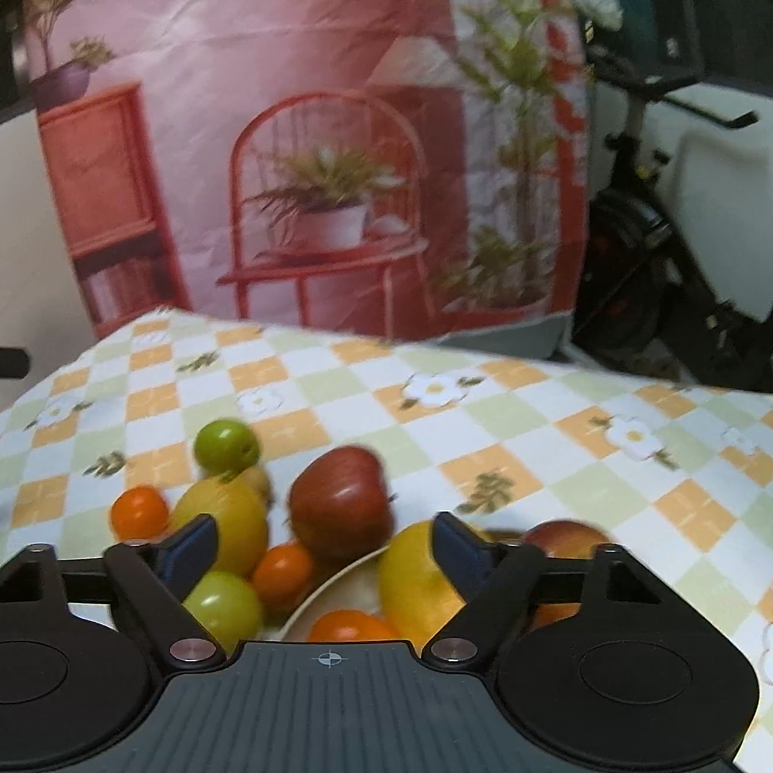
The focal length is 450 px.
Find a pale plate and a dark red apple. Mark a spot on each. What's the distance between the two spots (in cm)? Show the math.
Pale plate: at (345, 571), depth ≈ 20.8 cm
Dark red apple: at (342, 499), depth ≈ 21.6 cm
Gap in the image plane ≈ 3.5 cm
Depth gap = 21.6 − 20.8 = 0.8 cm
Total distance = √(gap in the image plane² + depth gap²) = √(3.5² + 0.8²) = 3.6 cm
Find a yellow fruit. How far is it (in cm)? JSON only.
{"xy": [415, 577], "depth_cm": 17.6}
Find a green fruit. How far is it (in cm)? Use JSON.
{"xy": [226, 445], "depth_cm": 28.9}
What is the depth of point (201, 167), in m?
0.706
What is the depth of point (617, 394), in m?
0.342
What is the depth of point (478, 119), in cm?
77.3
